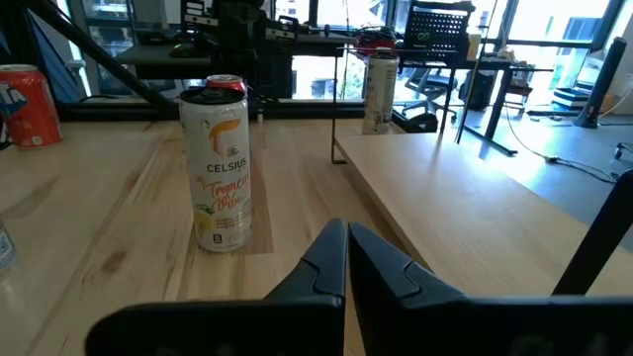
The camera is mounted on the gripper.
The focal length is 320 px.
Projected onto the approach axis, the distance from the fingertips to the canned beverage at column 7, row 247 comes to 6.1 in.
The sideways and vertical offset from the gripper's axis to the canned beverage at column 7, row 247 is 11.9 in to the left and 4.2 in down.
